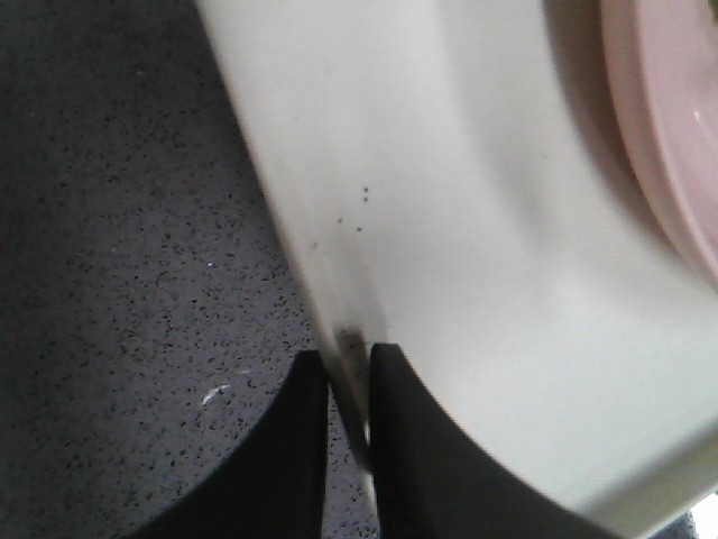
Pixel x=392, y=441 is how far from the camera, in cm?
9.1cm

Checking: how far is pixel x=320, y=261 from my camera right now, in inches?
5.1in

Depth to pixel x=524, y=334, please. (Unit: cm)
13.9cm

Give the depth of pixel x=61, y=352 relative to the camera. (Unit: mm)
231mm

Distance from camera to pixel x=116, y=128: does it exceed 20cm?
Yes

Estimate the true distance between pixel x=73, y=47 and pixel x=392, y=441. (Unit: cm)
22.4cm

